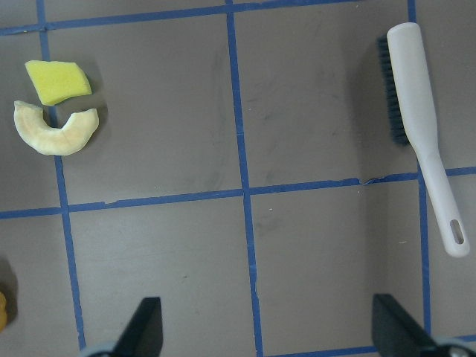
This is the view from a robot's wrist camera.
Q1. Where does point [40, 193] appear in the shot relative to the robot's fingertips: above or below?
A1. Point [40, 193] appears above the robot's fingertips in the shot.

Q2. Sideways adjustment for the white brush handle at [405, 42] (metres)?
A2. Maybe 0.179 metres to the right.

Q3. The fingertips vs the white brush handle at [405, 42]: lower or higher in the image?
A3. In the image, the fingertips appear lower than the white brush handle at [405, 42].

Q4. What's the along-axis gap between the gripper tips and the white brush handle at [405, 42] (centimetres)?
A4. Estimated 25.4 centimetres.

